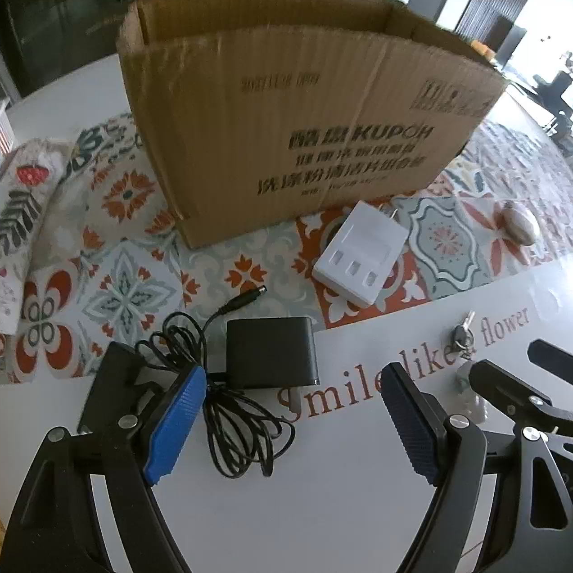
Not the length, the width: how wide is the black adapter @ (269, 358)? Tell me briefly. Around 2.0 in, I'd say.
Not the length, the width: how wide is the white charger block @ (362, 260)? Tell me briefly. Around 1.9 in, I'd say.
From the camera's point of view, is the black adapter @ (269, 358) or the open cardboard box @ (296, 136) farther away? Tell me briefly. The black adapter is further.
